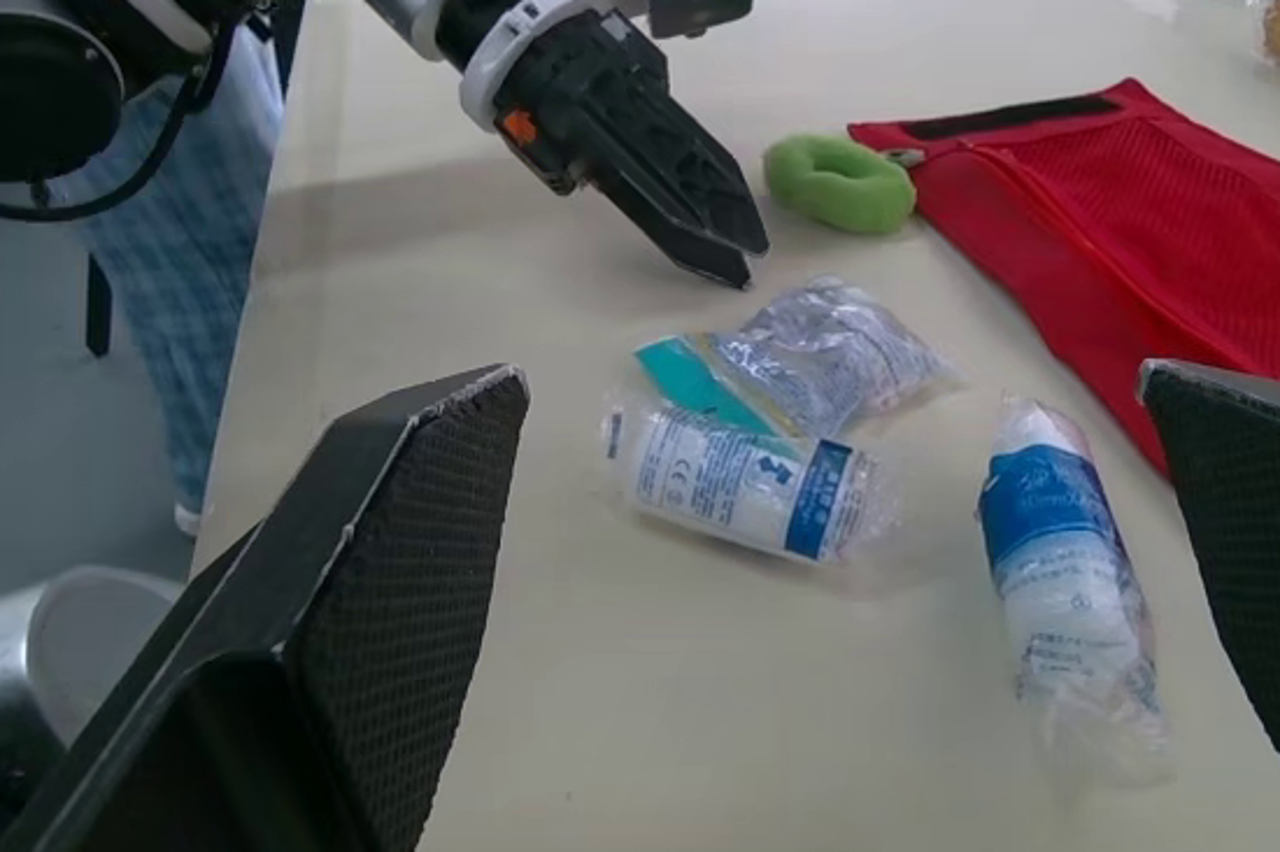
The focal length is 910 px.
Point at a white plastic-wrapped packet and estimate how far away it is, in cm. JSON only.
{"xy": [1055, 552], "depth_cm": 23.5}
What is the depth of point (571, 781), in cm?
21.0
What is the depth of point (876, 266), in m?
0.39
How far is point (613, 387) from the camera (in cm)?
31.6
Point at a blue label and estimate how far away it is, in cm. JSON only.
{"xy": [1041, 490], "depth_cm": 25.1}
